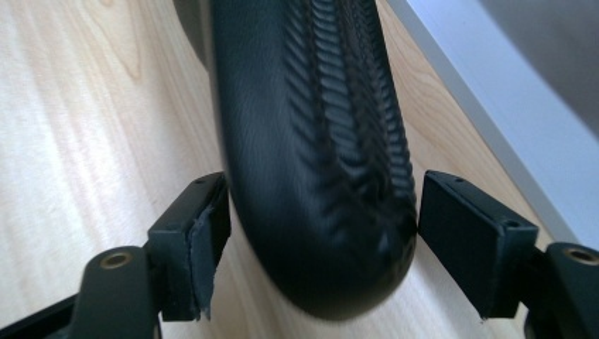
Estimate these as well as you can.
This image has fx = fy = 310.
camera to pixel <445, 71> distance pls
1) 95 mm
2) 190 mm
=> 2
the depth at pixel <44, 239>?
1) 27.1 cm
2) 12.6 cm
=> 2
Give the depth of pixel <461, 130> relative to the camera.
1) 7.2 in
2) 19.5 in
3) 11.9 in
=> 1
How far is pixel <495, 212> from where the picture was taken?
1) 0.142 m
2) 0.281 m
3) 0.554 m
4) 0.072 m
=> 4
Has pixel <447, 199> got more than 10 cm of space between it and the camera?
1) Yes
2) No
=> 2
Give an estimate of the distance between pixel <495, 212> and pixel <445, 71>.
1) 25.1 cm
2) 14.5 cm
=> 2
